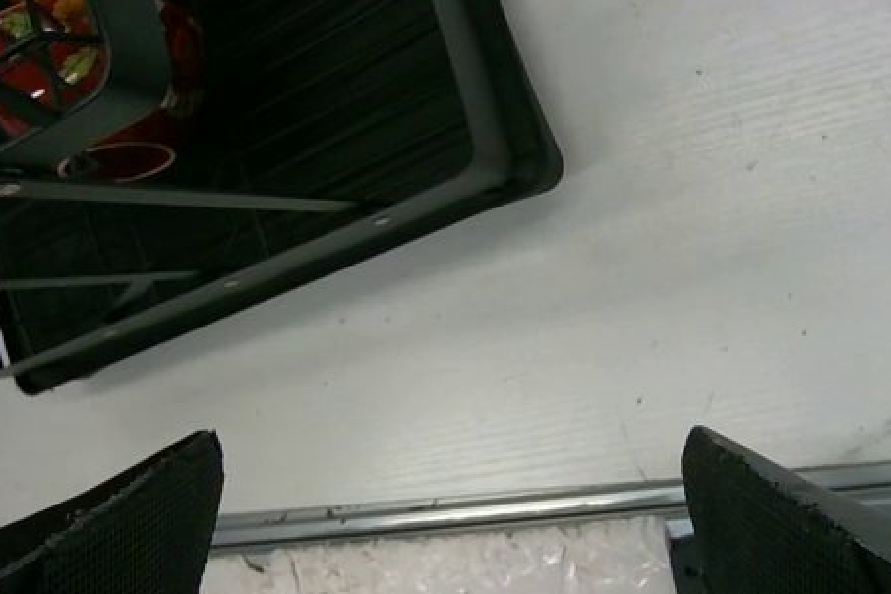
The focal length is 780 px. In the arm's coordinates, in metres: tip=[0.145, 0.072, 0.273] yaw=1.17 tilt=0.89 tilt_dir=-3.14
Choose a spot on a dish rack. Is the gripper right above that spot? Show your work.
Dish rack: at (372, 117)
Going straight down, the gripper lands at: (688, 332)
Error right in the picture ≈ -0.163 m
Error up in the picture ≈ 0.112 m
Picture right, in the arm's axes = (cos(yaw), sin(yaw)) = (cos(1.17), sin(1.17)) = (0.390, 0.921)
Picture up, in the arm's axes = (-sin(yaw), cos(yaw)) = (-0.921, 0.390)
Move = error right × picture right + error up × picture up = -0.163 × (0.390, 0.921) + 0.112 × (-0.921, 0.390) = (-0.167, -0.106) m
Goal = tip + move = (0.145, 0.072) + (-0.167, -0.106) = (-0.022, -0.034) m
Distance to move = √((-0.167)² + (-0.106)²) = 0.198 m
Lined up (within 0.02 m)? 0.198 ≥ 0.02, so no
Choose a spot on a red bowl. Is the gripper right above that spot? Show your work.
Red bowl: at (136, 152)
Going straight down, the gripper lands at: (688, 332)
Error right in the picture ≈ -0.265 m
Error up in the picture ≈ 0.092 m
Picture right, in the arm's axes = (cos(yaw), sin(yaw)) = (cos(1.17), sin(1.17)) = (0.390, 0.921)
Picture up, in the arm's axes = (-sin(yaw), cos(yaw)) = (-0.921, 0.390)
Move = error right × picture right + error up × picture up = -0.265 × (0.390, 0.921) + 0.092 × (-0.921, 0.390) = (-0.188, -0.208) m
Goal = tip + move = (0.145, 0.072) + (-0.188, -0.208) = (-0.043, -0.136) m
Distance to move = √((-0.188)² + (-0.208)²) = 0.280 m
Lined up (within 0.02 m)? 0.280 ≥ 0.02, so no
